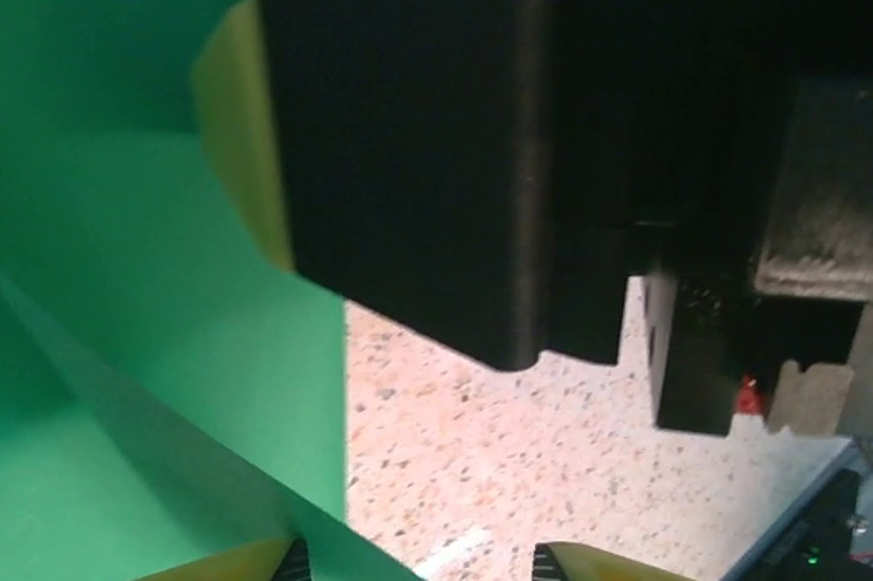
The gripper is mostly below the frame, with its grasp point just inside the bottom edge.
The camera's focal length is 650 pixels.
The green sheet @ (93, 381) relative to the end effector axis, up/down, as seen from the wrist camera? Tell me briefly.
Answer: Target offset 12 mm up.
The green sheet - right of the hand or not?
Answer: nope
fingertips to the green sheet, forward component along the gripper's pointing direction only? Tell me briefly.
Answer: Approximately 32 mm.
